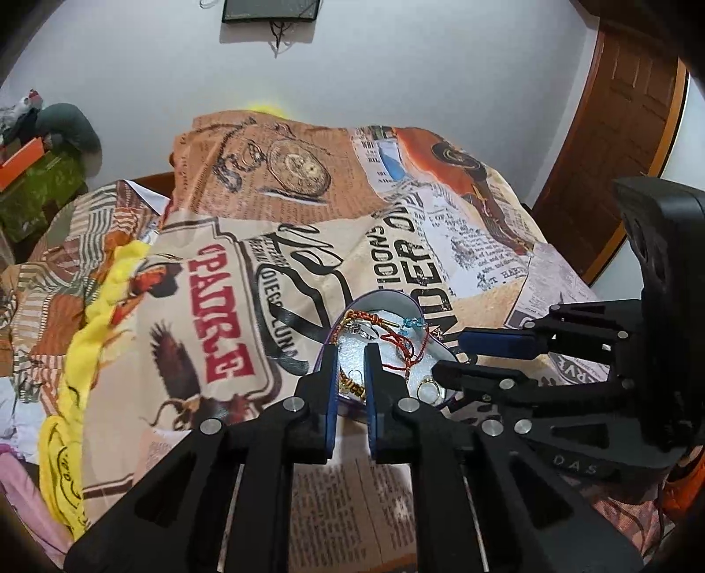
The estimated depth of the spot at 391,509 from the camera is 123 millimetres.
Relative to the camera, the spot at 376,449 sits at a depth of 66 millimetres.
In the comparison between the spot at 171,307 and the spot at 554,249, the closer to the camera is the spot at 171,307.
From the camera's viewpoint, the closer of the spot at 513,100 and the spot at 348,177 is the spot at 348,177.
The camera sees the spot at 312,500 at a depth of 118 millimetres.
